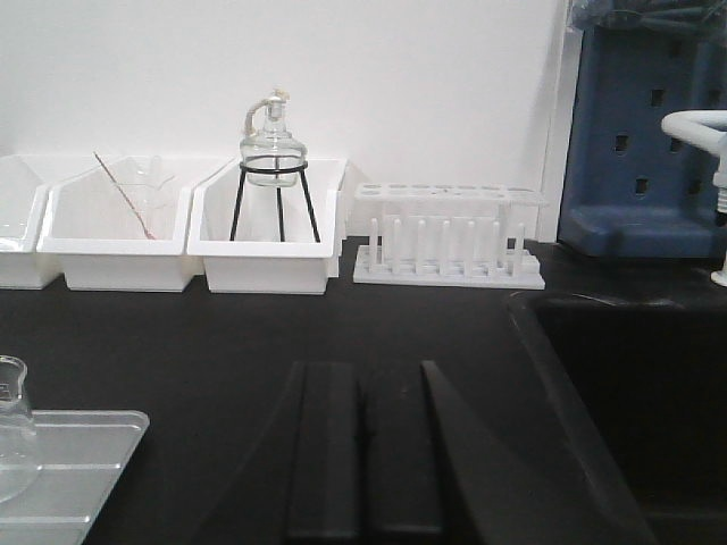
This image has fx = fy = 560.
Does the camera see the spot at pixel (248, 394) at a greater distance than the spot at pixel (540, 256)?
[a] No [b] Yes
[a]

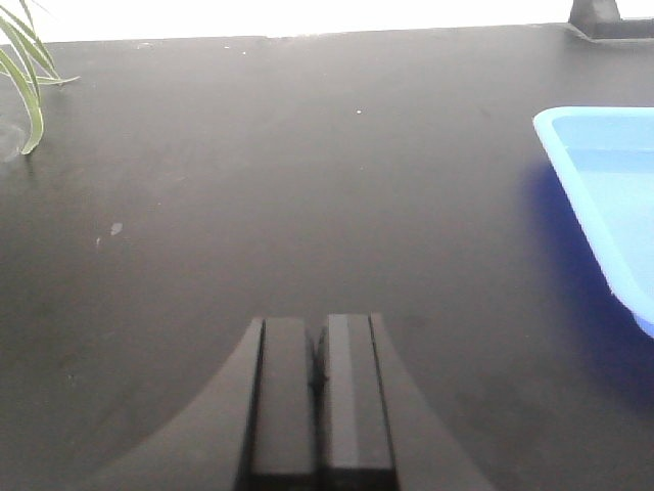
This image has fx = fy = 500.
Does the camera see the spot at pixel (205, 307) at a greater distance than the spot at pixel (378, 53)?
[a] No [b] Yes
[a]

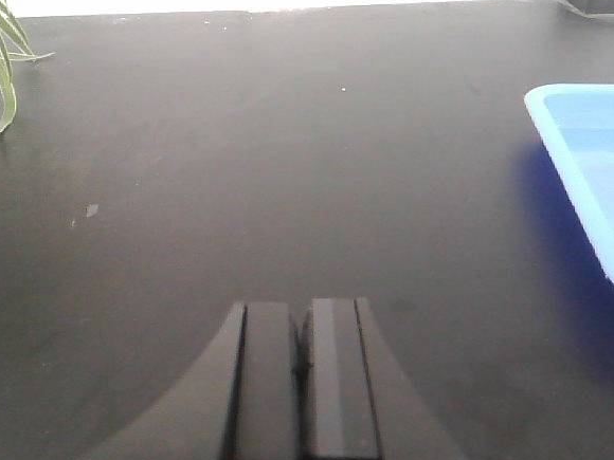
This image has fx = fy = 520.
Does the camera see the spot at pixel (410, 215) at a greater distance than the spot at pixel (151, 32)?
[a] Yes [b] No
[b]

